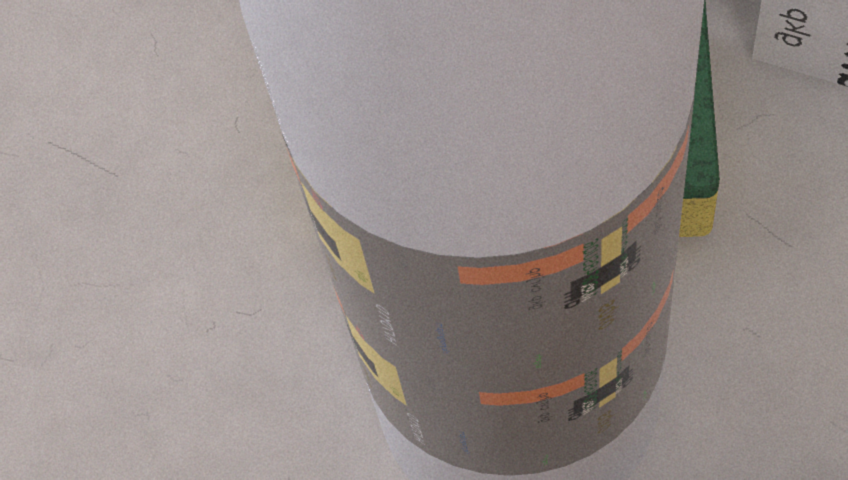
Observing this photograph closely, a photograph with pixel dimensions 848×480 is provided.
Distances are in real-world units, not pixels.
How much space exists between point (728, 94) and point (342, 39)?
24.6 centimetres

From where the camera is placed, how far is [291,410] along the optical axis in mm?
405

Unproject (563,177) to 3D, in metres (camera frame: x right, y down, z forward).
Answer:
(0.022, -0.010, 0.234)

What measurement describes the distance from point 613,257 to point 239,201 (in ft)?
0.64

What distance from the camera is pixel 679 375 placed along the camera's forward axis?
15.71 inches

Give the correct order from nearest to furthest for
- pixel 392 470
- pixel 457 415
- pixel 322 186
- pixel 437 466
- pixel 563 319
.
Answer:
1. pixel 322 186
2. pixel 563 319
3. pixel 457 415
4. pixel 437 466
5. pixel 392 470

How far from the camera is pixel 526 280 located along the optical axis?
10.27 inches

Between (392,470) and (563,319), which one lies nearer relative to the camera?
(563,319)

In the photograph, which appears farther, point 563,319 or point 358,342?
point 358,342

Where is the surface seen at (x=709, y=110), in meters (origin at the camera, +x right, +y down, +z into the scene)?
(0.078, -0.035, 0.404)

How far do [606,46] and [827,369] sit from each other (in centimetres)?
20.6

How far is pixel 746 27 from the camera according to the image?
45.0 centimetres

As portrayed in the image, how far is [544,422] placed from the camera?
1.053 ft

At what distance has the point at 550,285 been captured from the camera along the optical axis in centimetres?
26.5

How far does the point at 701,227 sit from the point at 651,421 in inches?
2.52

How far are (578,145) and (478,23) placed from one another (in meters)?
0.03

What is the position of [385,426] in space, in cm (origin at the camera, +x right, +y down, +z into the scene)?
(-1.0, 4.7, 37.2)

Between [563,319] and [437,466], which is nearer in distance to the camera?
[563,319]

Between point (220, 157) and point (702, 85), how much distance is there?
144 mm

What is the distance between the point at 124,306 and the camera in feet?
1.40

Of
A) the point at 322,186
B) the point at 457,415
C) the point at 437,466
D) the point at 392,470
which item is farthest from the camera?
the point at 392,470

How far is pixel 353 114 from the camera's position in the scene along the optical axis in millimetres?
223

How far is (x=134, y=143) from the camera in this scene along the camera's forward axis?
0.45m
